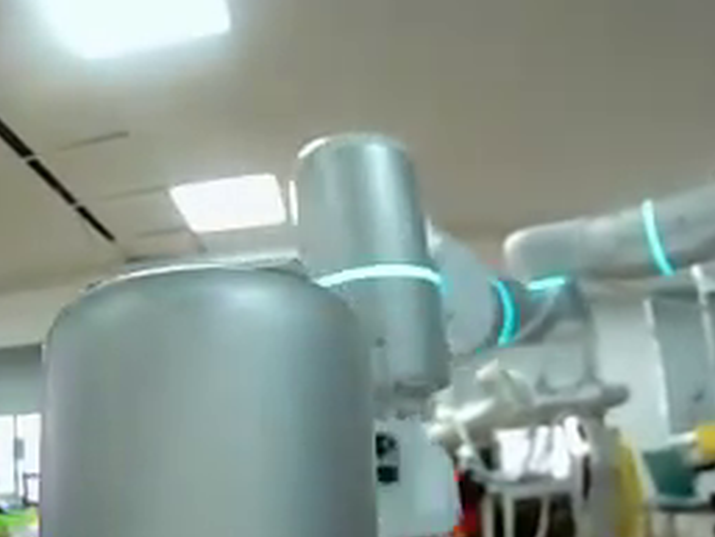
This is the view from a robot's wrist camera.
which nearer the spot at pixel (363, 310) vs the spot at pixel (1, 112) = spot at pixel (363, 310)
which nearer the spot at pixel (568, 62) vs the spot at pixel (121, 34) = spot at pixel (121, 34)
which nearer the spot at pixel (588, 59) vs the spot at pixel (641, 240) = spot at pixel (641, 240)
